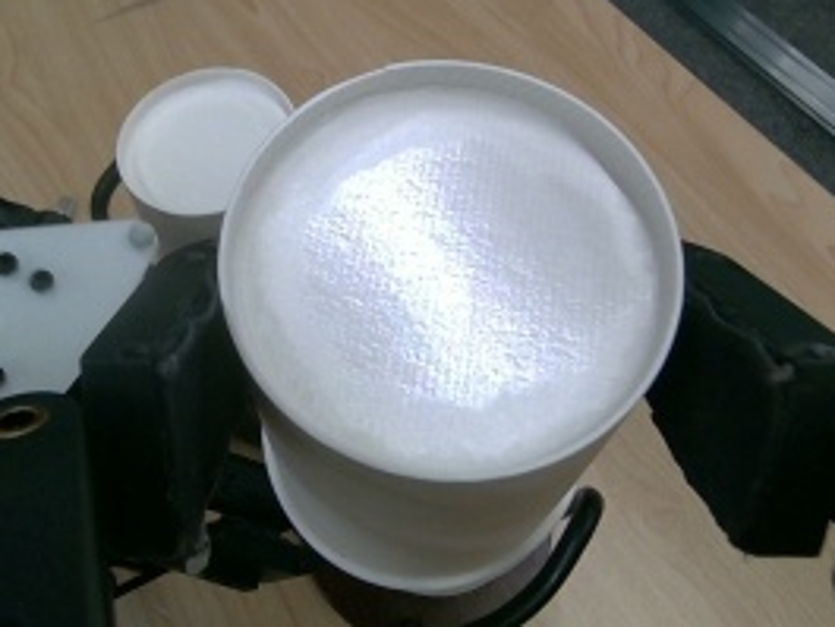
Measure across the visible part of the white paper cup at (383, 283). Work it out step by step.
Real size ≈ 5.2 cm
Endpoints: (240, 188), (609, 434)
Size in pixels = √((609 − 240)² + (434 − 188)²) = 443 px
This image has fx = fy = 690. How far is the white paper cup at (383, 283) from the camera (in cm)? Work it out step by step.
Distance from the camera = focal length × real size / size in pixels = 690 × 5.2 / 443 = 8.1 cm
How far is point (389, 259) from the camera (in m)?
0.084
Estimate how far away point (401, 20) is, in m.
0.445
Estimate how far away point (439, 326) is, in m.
0.080
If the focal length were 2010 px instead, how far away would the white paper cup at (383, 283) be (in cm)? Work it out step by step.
Distance from the camera = focal length × real size / size in pixels = 2010 × 5.2 / 443 = 23.6 cm
